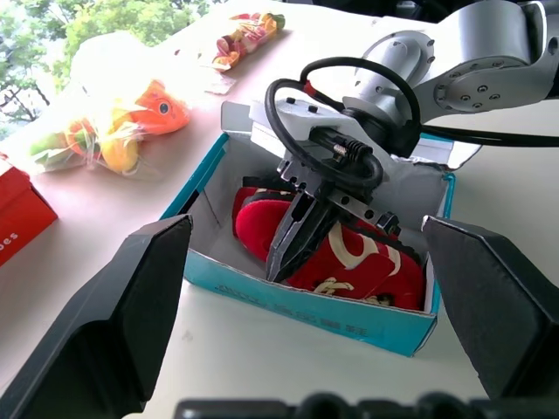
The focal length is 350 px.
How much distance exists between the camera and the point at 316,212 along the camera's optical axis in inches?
9.06

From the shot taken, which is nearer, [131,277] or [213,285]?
[131,277]

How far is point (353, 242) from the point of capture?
0.267 m

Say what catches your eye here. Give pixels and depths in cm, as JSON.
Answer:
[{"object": "red shoes", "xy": [336, 254], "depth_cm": 26.4}]

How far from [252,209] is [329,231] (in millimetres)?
64

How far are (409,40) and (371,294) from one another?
0.186 metres

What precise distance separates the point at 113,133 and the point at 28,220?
138 mm

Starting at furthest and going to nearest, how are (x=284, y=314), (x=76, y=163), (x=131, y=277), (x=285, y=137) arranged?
1. (x=76, y=163)
2. (x=284, y=314)
3. (x=285, y=137)
4. (x=131, y=277)

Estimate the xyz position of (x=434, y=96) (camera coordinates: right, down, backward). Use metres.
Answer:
(0.109, -0.081, -0.240)

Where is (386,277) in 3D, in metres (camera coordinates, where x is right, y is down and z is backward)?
(0.081, 0.050, -0.262)

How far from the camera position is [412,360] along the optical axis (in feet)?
0.889

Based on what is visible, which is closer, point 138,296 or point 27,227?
point 138,296

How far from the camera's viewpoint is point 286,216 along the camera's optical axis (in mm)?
250

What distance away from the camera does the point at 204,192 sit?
0.319 metres

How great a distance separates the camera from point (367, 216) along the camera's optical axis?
0.728ft

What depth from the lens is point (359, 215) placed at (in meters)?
0.221

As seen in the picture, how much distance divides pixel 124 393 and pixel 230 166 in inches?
11.48

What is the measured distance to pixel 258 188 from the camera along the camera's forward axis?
333 mm
